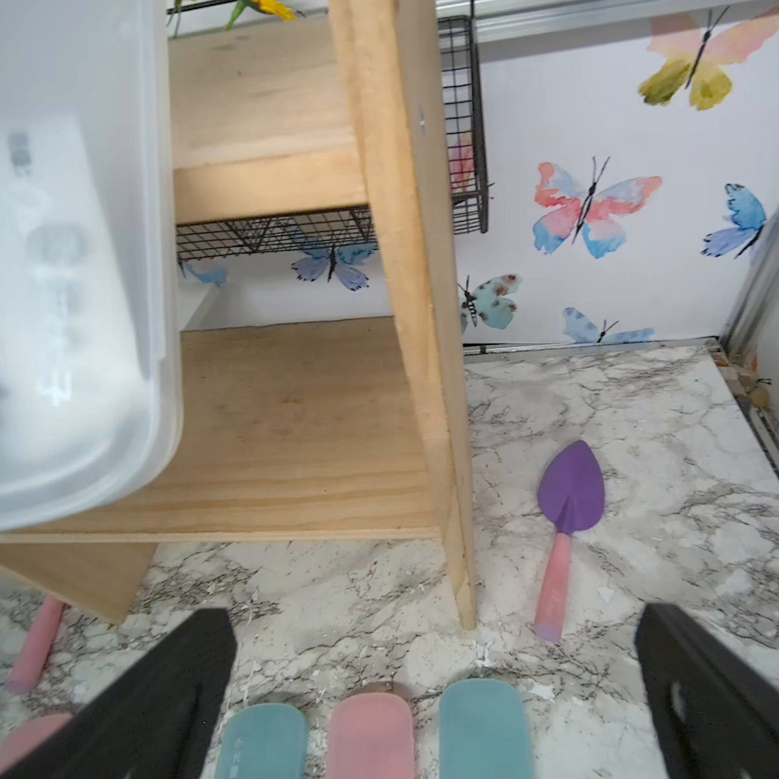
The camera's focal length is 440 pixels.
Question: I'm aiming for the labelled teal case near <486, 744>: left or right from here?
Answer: Easy: right.

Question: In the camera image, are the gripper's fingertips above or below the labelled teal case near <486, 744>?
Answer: The gripper's fingertips appear above the labelled teal case near <486, 744> in the camera image.

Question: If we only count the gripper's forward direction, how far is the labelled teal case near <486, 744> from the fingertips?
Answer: I'd say 141 millimeters.

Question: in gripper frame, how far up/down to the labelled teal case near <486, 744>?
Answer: Shift 327 millimeters down.

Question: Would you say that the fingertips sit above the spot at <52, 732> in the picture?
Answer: Yes.

